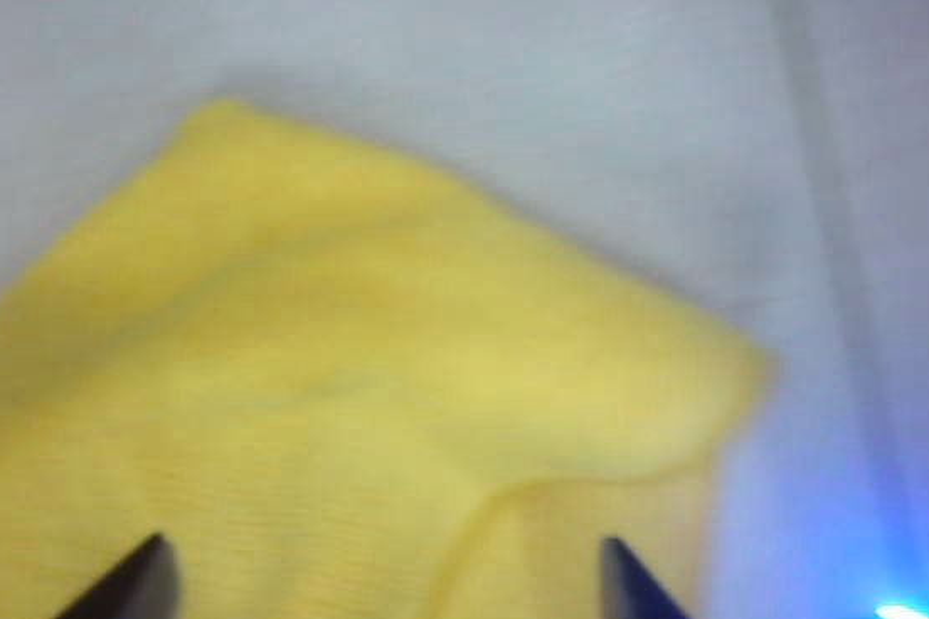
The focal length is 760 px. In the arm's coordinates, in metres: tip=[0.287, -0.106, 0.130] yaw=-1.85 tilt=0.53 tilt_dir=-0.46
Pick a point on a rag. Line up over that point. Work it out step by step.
Rag: at (376, 359)
Where the gripper would land: (376, 394)
Offset right in the picture: about -0.001 m
Offset up in the picture: about 0.009 m
Picture right, in the arm's axes = (cos(yaw), sin(yaw)) = (cos(-1.85), sin(-1.85)) = (-0.276, -0.961)
Picture up, in the arm's axes = (-sin(yaw), cos(yaw)) = (0.961, -0.276)
Move = offset right * picture right + offset up * picture up = -0.001 * (-0.276, -0.961) + 0.009 * (0.961, -0.276) = (0.009, -0.002) m
Goal = tip + move = (0.287, -0.106) + (0.009, -0.002) = (0.296, -0.108) m
Distance to move = sqrt(0.009^2 + (-0.002)^2) = 0.009 m
Lined up already (within 0.02 m)? 0.009 < 0.02, so yes
